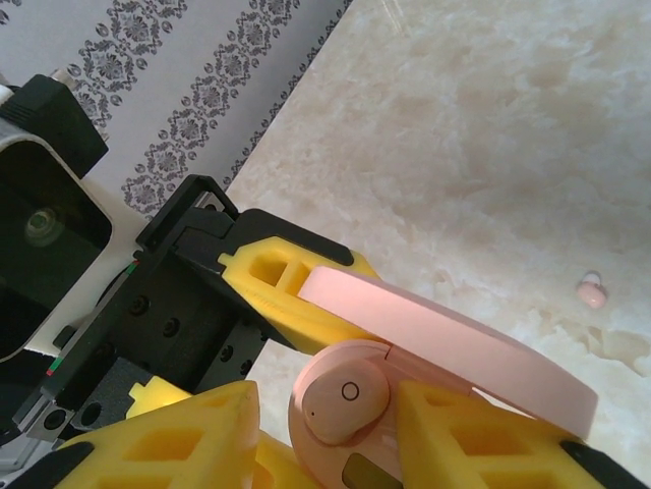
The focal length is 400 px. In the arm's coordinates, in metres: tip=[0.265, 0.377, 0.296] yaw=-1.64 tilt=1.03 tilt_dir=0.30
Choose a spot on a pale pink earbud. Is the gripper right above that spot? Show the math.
Pale pink earbud: pixel (346, 402)
Going straight down, the gripper lands at: (333, 401)
Error right in the image ≈ 0.003 m
Error up in the image ≈ -0.001 m
Image right, in the arm's axes = (cos(yaw), sin(yaw)) = (cos(-1.64), sin(-1.64)) = (-0.069, -0.998)
Image up, in the arm's axes = (-sin(yaw), cos(yaw)) = (0.998, -0.069)
Move = error right * image right + error up * image up = 0.003 * (-0.069, -0.998) + (-0.001) * (0.998, -0.069) = (-0.001, -0.003) m
New position = tip + move = (0.265, 0.377) + (-0.001, -0.003) = (0.264, 0.374) m
Distance to move = sqrt((-0.001)^2 + (-0.003)^2) = 0.003 m
Lined up (within 0.02 m)? 0.003 < 0.02, so yes
